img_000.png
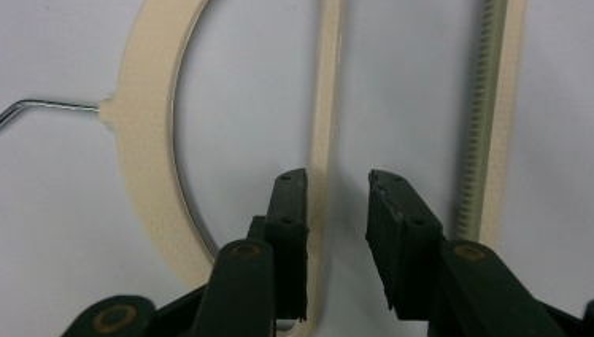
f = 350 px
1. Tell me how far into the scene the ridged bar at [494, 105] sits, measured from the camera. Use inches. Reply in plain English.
Along the camera's viewing axis, the ridged bar at [494, 105] is 4.1 inches out.
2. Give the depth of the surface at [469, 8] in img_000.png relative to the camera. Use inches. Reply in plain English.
Measured from the camera, the surface at [469, 8] in img_000.png is 4.2 inches away.
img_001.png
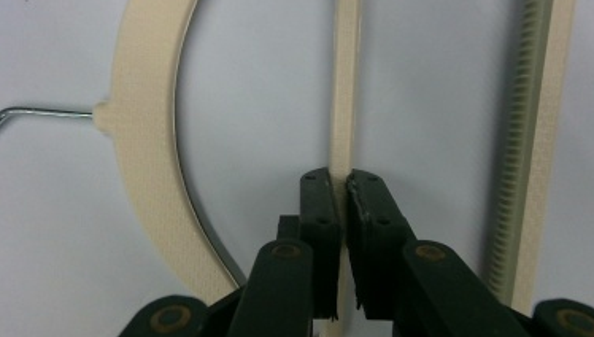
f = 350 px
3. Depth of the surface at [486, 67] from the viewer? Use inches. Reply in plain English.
From the lens, the surface at [486, 67] is about 3.7 inches away.
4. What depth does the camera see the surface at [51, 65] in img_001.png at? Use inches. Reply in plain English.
The camera sees the surface at [51, 65] in img_001.png at a depth of 4.0 inches.
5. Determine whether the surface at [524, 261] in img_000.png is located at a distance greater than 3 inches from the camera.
Yes
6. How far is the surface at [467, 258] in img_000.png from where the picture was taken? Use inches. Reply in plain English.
Along the camera's viewing axis, the surface at [467, 258] in img_000.png is 2.5 inches out.
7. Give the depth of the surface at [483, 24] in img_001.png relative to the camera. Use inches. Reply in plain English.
The surface at [483, 24] in img_001.png has a depth from the camera of 3.7 inches.
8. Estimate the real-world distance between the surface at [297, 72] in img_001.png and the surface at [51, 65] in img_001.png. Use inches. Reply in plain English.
The straight-line distance between the surface at [297, 72] in img_001.png and the surface at [51, 65] in img_001.png is 2.8 inches.
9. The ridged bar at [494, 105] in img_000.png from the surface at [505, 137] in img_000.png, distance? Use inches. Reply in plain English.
Straight-line distance, the ridged bar at [494, 105] in img_000.png to the surface at [505, 137] in img_000.png: 0.4 inches.
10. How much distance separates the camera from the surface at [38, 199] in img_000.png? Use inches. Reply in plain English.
The surface at [38, 199] in img_000.png is at a depth of 4.5 inches.
